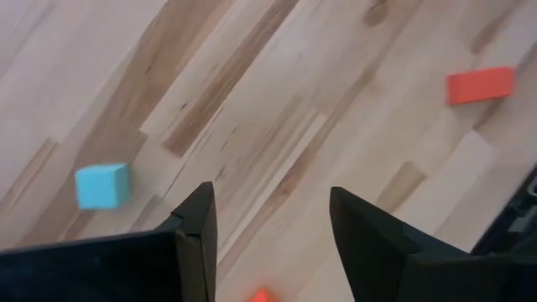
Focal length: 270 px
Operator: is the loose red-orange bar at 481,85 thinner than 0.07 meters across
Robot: yes
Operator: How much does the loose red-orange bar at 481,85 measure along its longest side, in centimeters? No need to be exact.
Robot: approx. 6 centimeters
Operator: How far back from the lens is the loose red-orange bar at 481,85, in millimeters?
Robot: approx. 257 millimeters
